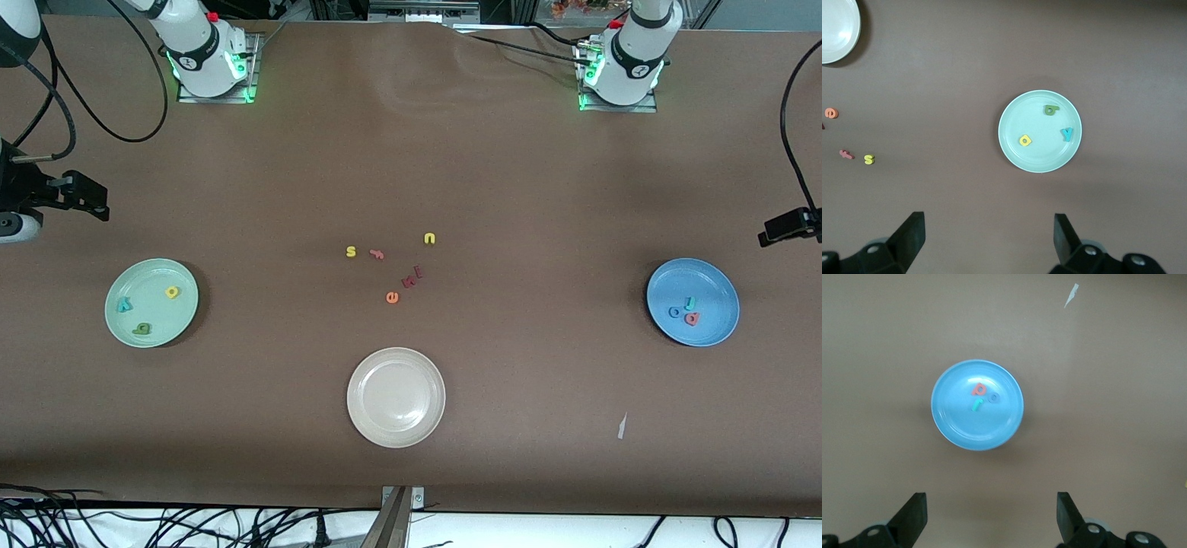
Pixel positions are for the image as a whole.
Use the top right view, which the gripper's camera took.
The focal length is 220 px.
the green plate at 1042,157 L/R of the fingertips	right
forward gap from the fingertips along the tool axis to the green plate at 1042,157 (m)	0.387
